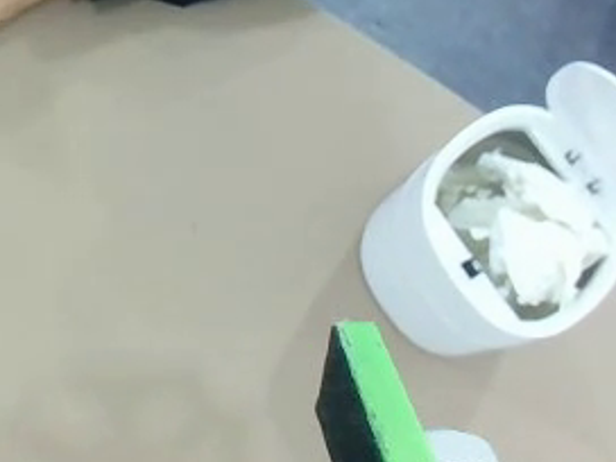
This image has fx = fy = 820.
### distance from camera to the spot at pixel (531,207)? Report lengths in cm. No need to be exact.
50 centimetres.

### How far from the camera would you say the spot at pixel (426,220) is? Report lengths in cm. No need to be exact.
47 centimetres.

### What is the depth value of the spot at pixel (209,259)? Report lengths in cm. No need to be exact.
58 centimetres.

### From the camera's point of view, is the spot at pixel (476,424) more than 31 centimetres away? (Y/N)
Y.

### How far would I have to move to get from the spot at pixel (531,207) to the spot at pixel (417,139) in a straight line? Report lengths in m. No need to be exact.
0.15 metres.

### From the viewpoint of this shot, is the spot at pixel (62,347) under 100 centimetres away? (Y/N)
Y.

